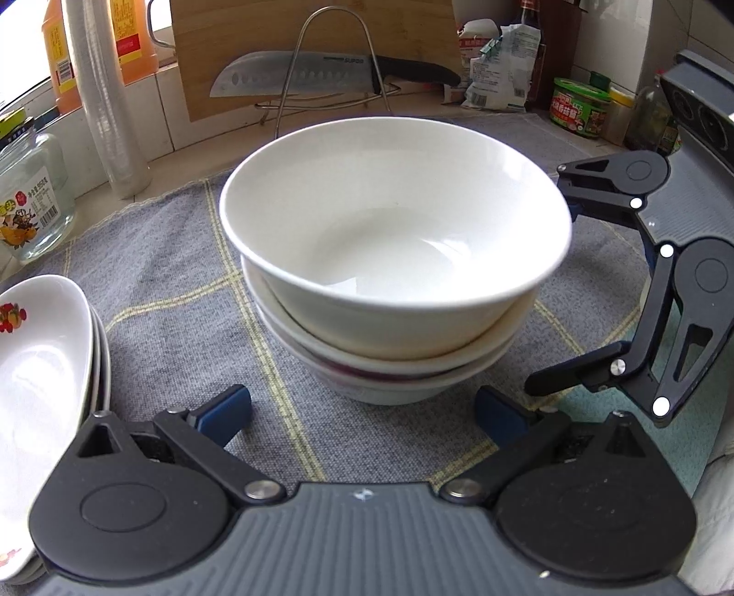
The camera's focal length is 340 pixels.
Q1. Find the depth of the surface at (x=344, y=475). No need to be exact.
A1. 128 mm

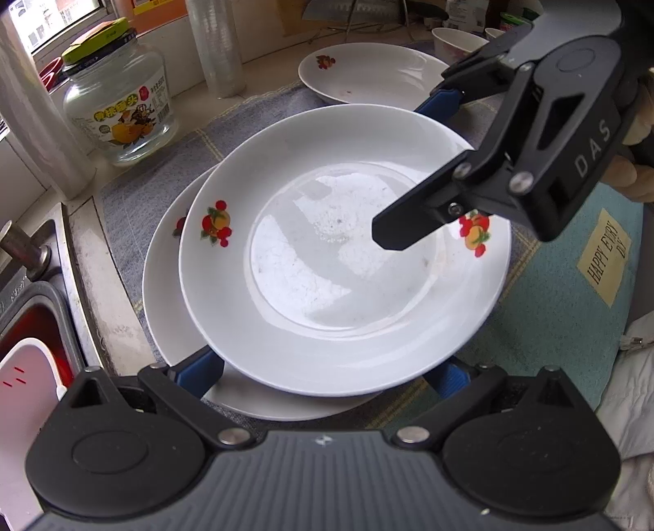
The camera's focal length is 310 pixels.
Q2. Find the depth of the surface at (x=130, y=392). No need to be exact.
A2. 80 mm

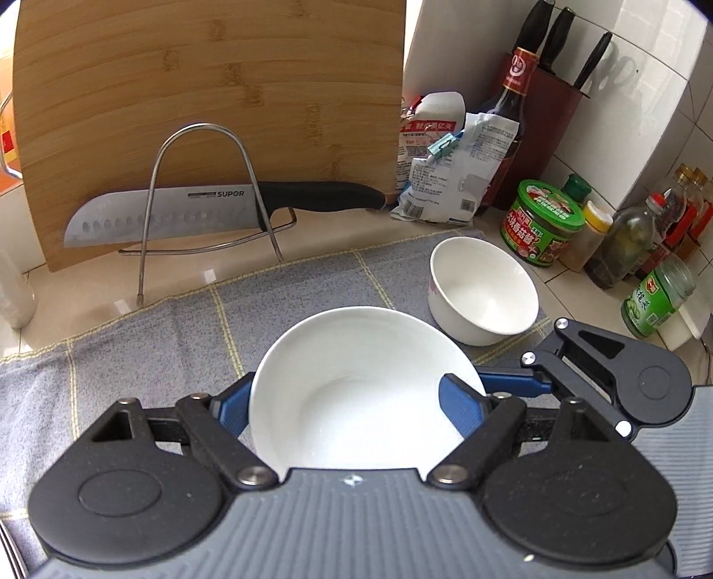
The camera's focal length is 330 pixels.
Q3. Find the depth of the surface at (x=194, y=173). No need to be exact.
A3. 224 mm

